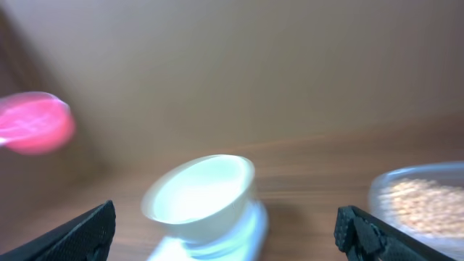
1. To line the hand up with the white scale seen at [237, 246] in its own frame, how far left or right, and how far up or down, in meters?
The gripper should go 0.010 m to the right and 0.212 m down.
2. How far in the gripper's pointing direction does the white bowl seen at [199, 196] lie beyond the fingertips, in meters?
About 0.277 m along the axis.
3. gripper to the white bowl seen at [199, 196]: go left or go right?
Pretty sure it's left.
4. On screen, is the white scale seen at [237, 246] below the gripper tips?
Yes.
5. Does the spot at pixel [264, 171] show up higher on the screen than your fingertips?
Yes.
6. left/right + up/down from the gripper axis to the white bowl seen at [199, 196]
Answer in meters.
In gripper coordinates, pointing the fingers straight at the white bowl seen at [199, 196] calls for a shift of 0.059 m to the left and 0.226 m down.
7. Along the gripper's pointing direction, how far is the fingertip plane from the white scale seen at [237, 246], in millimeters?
Estimated 157 mm.
